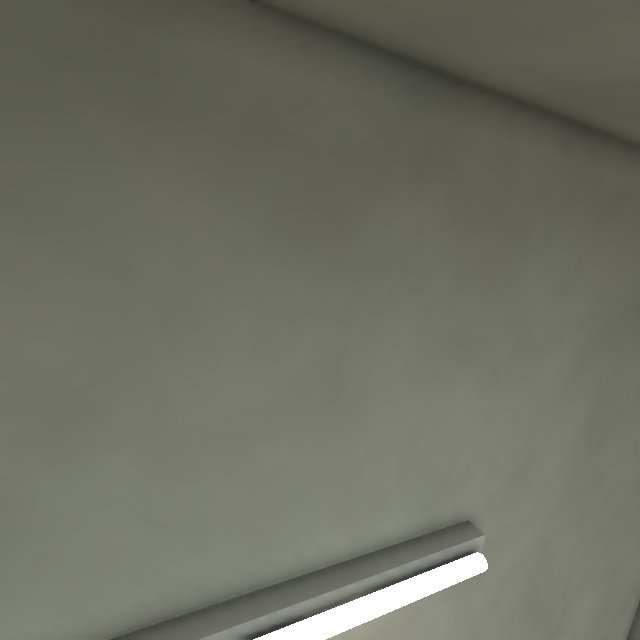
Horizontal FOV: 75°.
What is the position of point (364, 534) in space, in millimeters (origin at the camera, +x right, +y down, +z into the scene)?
(61, 294, 565)

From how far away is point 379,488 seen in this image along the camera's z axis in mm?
557

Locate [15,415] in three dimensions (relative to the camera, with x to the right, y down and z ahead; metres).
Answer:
(-0.248, 0.078, 0.336)

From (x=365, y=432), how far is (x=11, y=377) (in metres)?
0.371

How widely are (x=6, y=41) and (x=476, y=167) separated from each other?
45.6 centimetres

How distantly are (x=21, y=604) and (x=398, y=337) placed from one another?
0.456 meters

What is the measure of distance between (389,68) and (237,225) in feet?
0.729

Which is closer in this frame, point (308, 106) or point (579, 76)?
point (308, 106)

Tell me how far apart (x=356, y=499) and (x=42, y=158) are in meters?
0.495

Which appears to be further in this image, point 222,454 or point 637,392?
point 637,392

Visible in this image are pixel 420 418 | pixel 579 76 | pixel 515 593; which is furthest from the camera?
pixel 515 593

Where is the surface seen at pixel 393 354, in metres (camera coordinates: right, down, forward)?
(0.091, 0.043, 0.510)

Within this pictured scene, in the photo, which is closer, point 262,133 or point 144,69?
point 144,69

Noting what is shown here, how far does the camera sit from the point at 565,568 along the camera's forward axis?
888 millimetres

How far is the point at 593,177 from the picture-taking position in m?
0.606

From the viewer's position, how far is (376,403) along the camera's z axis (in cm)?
51.6

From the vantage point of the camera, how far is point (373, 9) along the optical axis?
0.333m

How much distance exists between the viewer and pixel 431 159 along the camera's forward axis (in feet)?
1.524

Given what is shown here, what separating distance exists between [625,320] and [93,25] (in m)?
0.874

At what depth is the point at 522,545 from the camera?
77.6 cm

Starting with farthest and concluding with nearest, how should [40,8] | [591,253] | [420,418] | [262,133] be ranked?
[591,253]
[420,418]
[262,133]
[40,8]

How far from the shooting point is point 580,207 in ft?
1.999

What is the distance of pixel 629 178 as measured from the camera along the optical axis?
0.648 m
